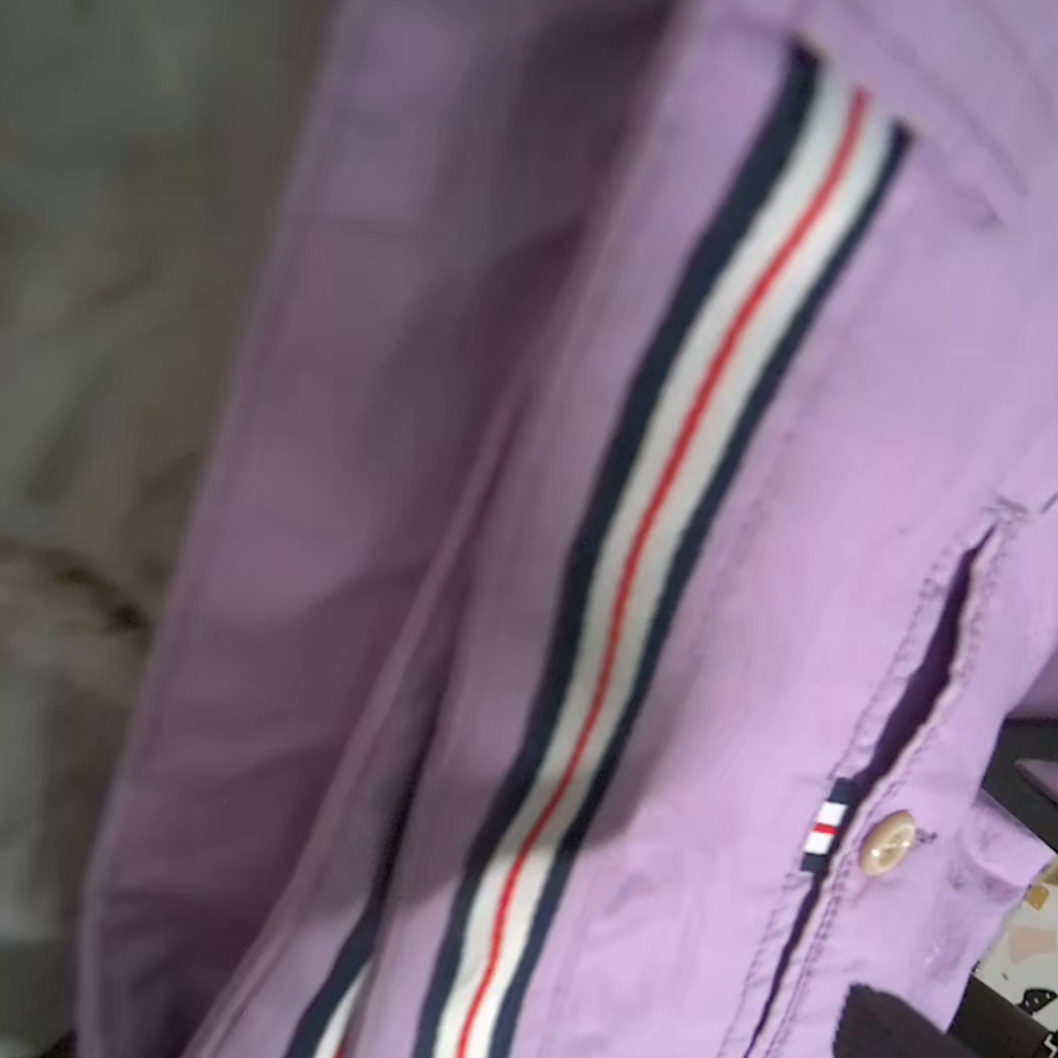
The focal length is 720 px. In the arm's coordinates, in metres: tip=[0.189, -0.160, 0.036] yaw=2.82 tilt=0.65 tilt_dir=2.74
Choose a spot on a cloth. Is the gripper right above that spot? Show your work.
Cloth: pixel (1001, 308)
Going straight down, the gripper lands at: (478, 996)
Offset right in the image ≈ 0.078 m
Offset up in the image ≈ 0.077 m
Image right, in the arm's axes = (cos(yaw), sin(yaw)) = (cos(2.82), sin(2.82)) = (-0.949, 0.316)
Image up, in the arm's axes = (-sin(yaw), cos(yaw)) = (-0.316, -0.949)
Move = offset right * image right + offset up * image up = 0.078 * (-0.949, 0.316) + 0.077 * (-0.316, -0.949) = (-0.098, -0.048) m
Goal = tip + move = (0.189, -0.160) + (-0.098, -0.048) = (0.091, -0.208) m
Length of the move = sqrt((-0.098)^2 + (-0.048)^2) = 0.109 m
Lined up (within 0.02 m)? 0.109 >= 0.02, so no
